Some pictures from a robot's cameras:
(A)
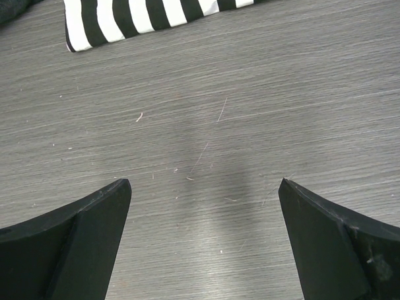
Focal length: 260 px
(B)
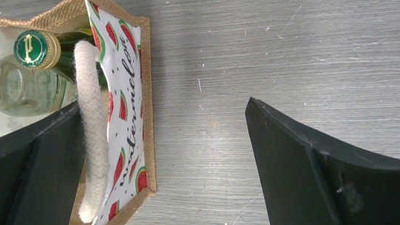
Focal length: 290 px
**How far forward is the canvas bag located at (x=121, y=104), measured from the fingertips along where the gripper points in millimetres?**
about 55 mm

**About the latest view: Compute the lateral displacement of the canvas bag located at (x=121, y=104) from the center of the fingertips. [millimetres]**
left by 42 mm

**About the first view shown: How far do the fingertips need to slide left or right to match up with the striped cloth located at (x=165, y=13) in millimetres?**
left by 44 mm

